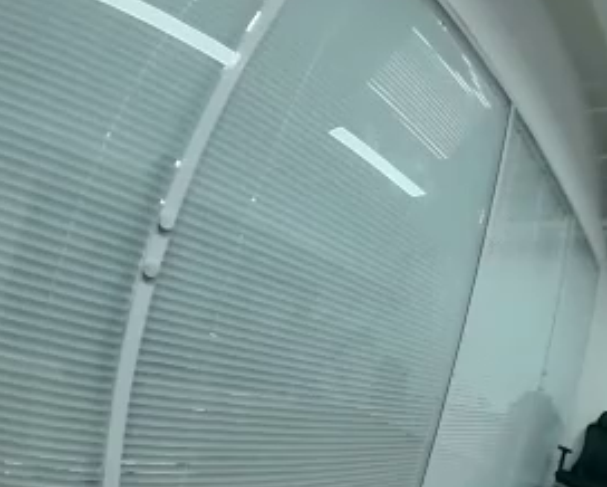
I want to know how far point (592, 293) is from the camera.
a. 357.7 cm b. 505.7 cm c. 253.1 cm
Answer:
c.
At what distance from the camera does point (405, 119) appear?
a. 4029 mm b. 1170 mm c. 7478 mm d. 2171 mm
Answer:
b.
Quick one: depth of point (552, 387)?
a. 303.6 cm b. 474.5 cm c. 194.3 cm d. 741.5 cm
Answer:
c.
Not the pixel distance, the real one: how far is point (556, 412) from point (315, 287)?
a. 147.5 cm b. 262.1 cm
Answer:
b.
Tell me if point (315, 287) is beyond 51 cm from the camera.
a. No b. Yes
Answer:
b.
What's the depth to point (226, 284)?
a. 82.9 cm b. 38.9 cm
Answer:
a.
